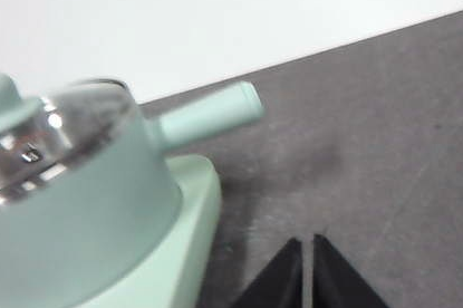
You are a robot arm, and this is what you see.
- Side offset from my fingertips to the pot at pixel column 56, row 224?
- Left: 14.5 centimeters.
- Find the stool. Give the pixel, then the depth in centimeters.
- No stool in view.
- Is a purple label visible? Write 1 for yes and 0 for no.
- 0
